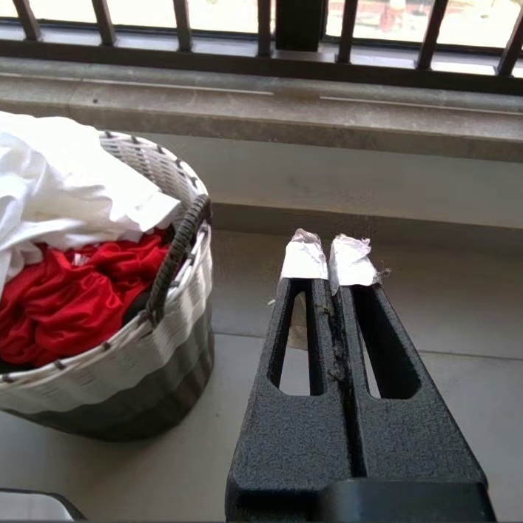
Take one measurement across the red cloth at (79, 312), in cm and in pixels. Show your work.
Actual size ≈ 9.9 cm
Opposite edges: (73, 250), (83, 351)
Size in the image = √((83 − 73)² + (351 − 250)²) = 101 px
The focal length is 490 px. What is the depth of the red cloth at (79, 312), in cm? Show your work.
Distance = focal length × actual size ÷ size in the image = 490 × 9.9 ÷ 101 = 48.0 cm
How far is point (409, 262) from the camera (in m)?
0.932
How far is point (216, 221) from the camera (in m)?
0.962
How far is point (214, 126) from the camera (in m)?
0.774
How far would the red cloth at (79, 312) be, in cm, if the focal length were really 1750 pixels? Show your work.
Distance = focal length × actual size ÷ size in the image = 1750 × 9.9 ÷ 101 = 171.5 cm
